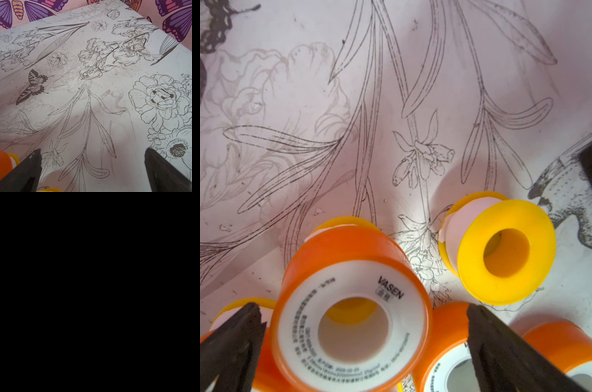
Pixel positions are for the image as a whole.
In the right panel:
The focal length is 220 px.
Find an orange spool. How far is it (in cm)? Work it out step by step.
Pixel: (352, 271)
Opposite edges: (281, 289), (432, 335)
Size in the image = √((432 − 281)² + (335 − 289)²) = 158 px
Real size ≈ 6.7 cm
Depth = focal length × real size ÷ size in the image = 220 × 6.7 ÷ 158 = 9.3 cm
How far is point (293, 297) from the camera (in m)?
0.08
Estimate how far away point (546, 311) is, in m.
0.16
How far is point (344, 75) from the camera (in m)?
0.12
